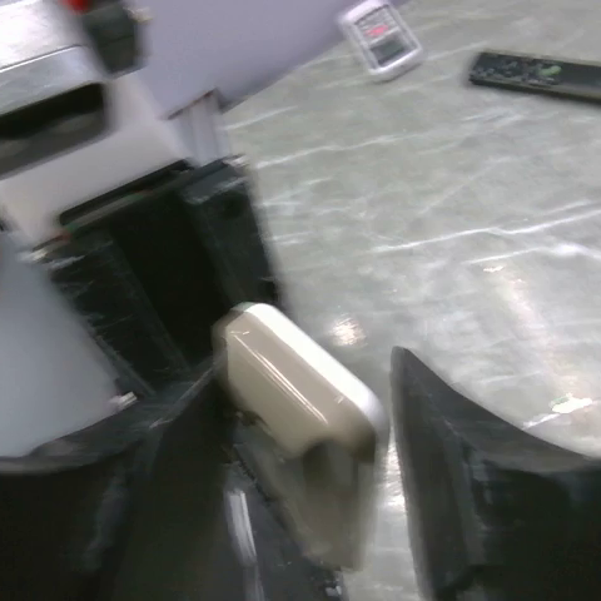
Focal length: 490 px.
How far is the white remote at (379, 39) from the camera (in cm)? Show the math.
Real span ≈ 6.1 cm
Opposite edges: (357, 53), (404, 24)
Span in pixels = √((404 - 357)² + (53 - 24)²) = 55 px
Depth = focal length × real span / span in pixels = 490 × 6.1 / 55 = 54.3 cm
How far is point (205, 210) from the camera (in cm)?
15.7
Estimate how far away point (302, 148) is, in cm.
56.1
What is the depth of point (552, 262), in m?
0.394
